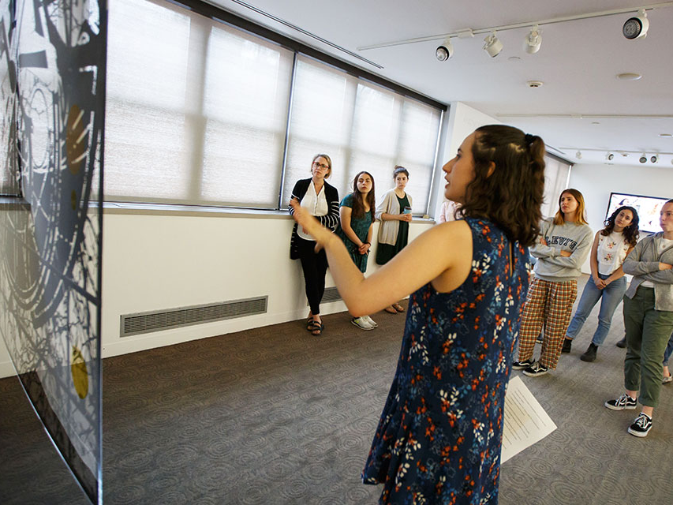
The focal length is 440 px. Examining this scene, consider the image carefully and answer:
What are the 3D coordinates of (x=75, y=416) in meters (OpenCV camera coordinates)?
(-0.40, 0.25, 0.67)

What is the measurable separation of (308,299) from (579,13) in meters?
2.89

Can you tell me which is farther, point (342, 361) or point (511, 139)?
point (342, 361)

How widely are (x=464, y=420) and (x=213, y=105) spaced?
3127mm

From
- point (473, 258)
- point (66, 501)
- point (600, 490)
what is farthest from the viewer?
point (600, 490)

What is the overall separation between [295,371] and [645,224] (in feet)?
33.4

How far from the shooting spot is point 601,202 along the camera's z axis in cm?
1092

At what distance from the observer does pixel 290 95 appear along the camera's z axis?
3937 mm

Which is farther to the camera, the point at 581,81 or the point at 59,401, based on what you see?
the point at 581,81

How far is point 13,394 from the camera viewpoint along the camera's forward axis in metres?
2.34

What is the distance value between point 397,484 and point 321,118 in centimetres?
378

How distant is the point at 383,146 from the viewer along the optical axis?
202 inches

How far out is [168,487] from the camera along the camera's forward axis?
1.84 m

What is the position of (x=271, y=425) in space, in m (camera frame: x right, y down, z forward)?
(-0.36, 0.95, 2.41)

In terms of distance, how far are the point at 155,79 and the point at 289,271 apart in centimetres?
192

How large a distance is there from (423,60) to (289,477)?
3.58 m

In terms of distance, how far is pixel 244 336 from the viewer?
3645mm

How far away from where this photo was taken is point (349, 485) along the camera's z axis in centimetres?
203

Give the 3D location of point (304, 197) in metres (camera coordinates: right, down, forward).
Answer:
(-0.27, -0.47, 3.77)

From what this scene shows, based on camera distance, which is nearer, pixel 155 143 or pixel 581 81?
pixel 155 143

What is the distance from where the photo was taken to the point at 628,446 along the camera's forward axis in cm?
273

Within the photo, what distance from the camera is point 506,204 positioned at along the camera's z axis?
897mm

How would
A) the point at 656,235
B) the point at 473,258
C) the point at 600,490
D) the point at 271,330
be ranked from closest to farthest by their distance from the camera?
the point at 473,258, the point at 600,490, the point at 656,235, the point at 271,330
